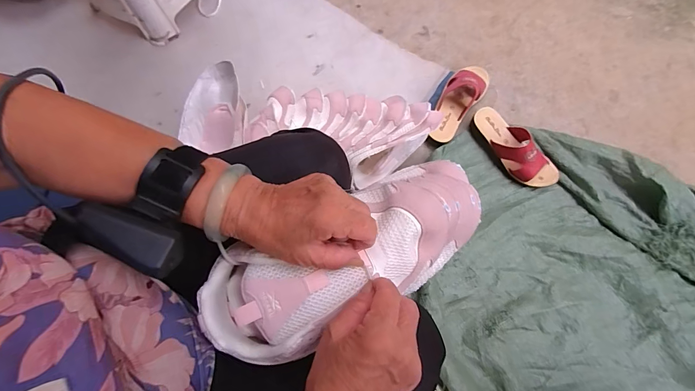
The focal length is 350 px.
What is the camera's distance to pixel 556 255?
2.446 feet

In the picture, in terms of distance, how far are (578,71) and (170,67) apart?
41.15 inches

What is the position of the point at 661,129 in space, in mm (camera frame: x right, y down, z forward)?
(746, -157, 822)

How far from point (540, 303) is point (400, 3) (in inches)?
31.17

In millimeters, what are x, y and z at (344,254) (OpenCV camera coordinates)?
(-3, 49, 289)

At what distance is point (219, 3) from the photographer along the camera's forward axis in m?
0.933

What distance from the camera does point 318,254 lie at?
279 mm

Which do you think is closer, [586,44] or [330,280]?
[330,280]

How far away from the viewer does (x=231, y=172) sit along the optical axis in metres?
0.273

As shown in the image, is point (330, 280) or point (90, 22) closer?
point (330, 280)

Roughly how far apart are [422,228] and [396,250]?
1.26 inches

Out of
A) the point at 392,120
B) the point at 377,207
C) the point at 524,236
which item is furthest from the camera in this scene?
the point at 524,236

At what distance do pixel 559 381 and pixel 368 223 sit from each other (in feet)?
2.201

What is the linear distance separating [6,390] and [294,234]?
0.570 feet

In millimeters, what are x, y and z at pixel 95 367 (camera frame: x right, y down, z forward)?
(-159, 108, 218)

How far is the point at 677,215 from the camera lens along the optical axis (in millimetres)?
720

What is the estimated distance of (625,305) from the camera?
0.722 meters

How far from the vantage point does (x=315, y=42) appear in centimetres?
88.7

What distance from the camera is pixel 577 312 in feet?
2.323

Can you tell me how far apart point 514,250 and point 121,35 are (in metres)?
1.129

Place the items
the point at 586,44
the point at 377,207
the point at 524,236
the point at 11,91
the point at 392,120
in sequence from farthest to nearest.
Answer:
the point at 586,44
the point at 524,236
the point at 392,120
the point at 377,207
the point at 11,91

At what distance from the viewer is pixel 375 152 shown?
64.5 centimetres

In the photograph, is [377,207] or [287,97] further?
[287,97]
